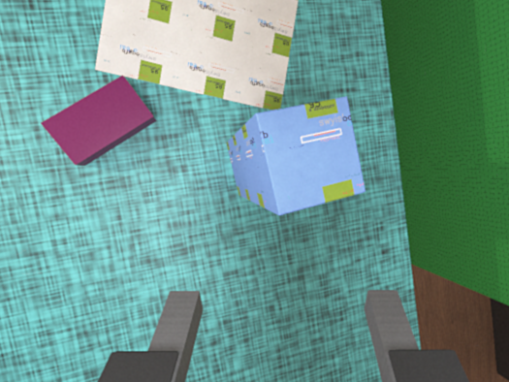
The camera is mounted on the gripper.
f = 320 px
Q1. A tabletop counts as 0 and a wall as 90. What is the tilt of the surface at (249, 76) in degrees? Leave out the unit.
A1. 0

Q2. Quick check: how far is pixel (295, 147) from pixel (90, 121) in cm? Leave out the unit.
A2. 24.0

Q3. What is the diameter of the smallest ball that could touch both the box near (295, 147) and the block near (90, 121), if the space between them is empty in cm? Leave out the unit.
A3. 8.1

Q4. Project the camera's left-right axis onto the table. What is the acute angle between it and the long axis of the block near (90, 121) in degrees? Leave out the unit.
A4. 35

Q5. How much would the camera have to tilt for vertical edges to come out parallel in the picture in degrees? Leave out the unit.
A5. 80

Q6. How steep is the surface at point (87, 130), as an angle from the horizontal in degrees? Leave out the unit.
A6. 0

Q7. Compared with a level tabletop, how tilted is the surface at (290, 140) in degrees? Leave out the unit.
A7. 0

